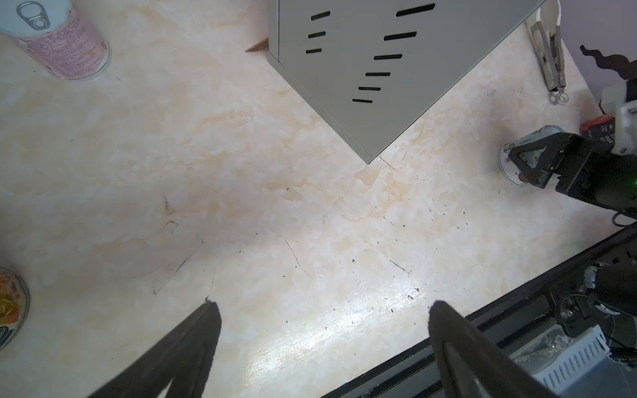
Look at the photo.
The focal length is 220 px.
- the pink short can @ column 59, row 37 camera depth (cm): 23.5
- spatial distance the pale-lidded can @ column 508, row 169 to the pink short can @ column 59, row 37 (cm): 61.4
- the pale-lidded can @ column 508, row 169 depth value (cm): 36.8
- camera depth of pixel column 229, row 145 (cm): 29.7
